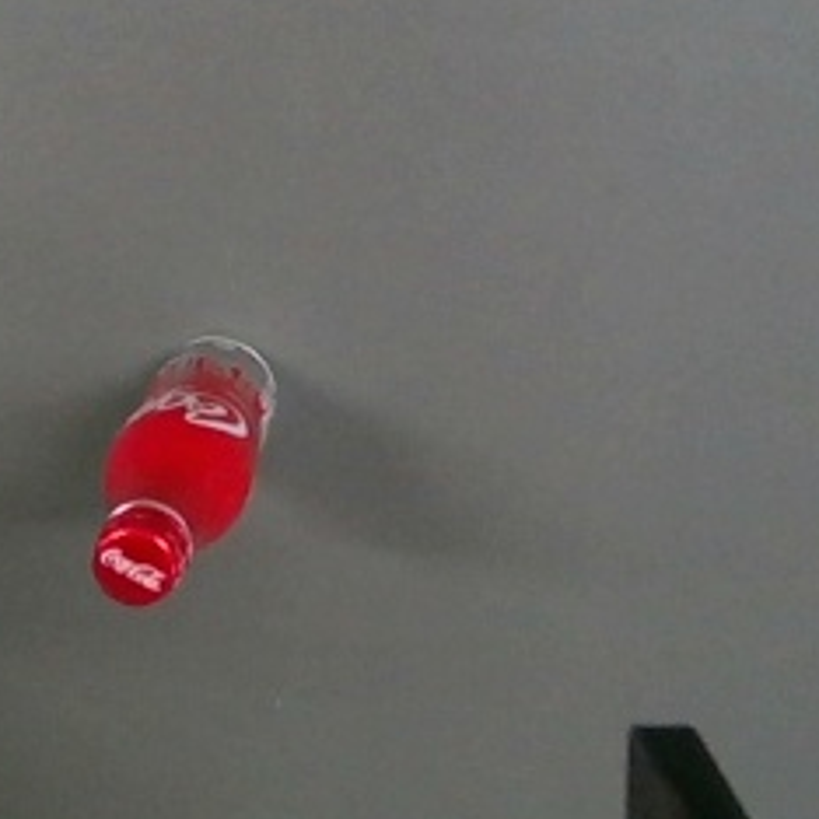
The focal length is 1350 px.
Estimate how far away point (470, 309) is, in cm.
58.5
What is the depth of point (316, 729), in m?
0.630
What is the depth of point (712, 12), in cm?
55.5
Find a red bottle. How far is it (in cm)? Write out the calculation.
Pixel: (187, 449)
Endpoints: (114, 450), (247, 494)
Span in pixels = √((247 − 114)² + (494 − 450)²) = 140 px
True span ≈ 5.0 cm
Distance from the camera = focal length × true span ÷ span in pixels = 1350 × 5.0 ÷ 140 = 48.2 cm
